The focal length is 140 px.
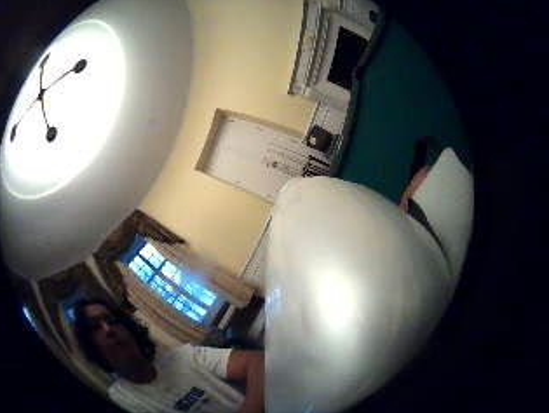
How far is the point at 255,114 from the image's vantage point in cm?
224.8

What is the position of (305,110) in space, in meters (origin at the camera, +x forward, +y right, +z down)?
(2.159, 0.665, -1.737)

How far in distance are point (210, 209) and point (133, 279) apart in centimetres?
198.5

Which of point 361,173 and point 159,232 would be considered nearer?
point 361,173

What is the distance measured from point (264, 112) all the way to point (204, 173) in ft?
5.777

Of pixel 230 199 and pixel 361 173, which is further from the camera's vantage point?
pixel 230 199

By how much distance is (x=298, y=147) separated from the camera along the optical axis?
260.0 centimetres

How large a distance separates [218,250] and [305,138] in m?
2.615

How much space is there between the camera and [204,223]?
7.621 feet

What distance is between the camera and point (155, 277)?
191.3 cm

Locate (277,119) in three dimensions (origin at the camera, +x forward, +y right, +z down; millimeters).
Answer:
(2266, 134, -1629)

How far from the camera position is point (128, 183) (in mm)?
1776

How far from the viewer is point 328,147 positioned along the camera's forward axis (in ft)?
7.263

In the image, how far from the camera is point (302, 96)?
2024 millimetres

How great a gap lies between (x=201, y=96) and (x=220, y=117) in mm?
689

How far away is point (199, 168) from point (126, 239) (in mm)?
2281

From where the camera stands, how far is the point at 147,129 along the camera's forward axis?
1709 mm

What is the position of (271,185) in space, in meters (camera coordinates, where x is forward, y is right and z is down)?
(2.644, -0.060, -0.410)

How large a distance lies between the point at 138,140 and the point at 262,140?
270.0 cm

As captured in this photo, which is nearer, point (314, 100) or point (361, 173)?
point (361, 173)

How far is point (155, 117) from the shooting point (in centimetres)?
174.0
